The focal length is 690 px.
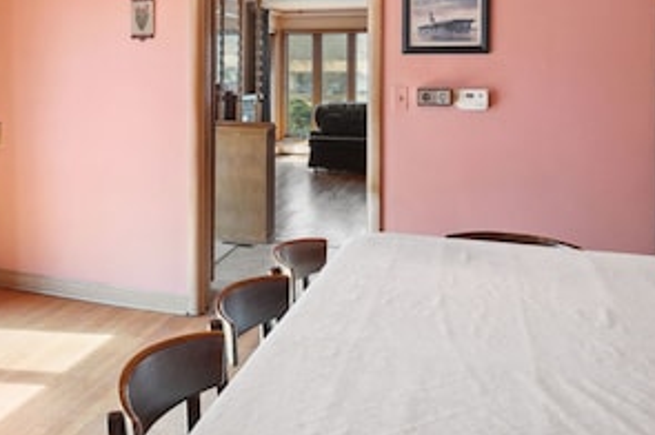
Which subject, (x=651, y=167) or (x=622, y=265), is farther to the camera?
(x=651, y=167)

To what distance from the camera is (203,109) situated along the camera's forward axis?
386cm

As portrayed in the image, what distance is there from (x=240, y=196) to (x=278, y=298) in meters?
3.59

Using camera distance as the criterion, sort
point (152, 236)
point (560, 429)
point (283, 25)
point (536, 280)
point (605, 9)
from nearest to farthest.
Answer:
point (560, 429) < point (536, 280) < point (605, 9) < point (152, 236) < point (283, 25)

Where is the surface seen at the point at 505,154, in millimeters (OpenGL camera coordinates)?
(827, 323, -3561)

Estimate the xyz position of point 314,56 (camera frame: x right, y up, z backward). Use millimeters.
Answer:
(-263, 3040, -12962)

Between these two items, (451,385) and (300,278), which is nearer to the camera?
(451,385)

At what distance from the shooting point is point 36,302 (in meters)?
4.03

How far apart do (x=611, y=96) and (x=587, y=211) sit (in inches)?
21.3

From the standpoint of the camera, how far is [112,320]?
3854mm

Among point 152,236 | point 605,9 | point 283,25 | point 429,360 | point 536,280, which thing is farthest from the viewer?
point 283,25

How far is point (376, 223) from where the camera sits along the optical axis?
3.70m

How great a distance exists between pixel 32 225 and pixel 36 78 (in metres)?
0.93

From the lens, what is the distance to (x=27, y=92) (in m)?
4.02

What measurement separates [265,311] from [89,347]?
1.77 metres

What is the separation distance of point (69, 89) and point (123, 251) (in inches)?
41.0

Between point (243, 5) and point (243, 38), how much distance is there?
42 cm

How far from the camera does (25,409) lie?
2.78 meters

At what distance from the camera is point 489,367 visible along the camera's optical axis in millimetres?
1564

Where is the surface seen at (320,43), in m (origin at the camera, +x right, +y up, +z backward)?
(-0.14, 3.27, -12.87)

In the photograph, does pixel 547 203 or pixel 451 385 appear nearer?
pixel 451 385

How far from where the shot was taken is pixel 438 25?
350 centimetres

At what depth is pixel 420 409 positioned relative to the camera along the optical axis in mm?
1350
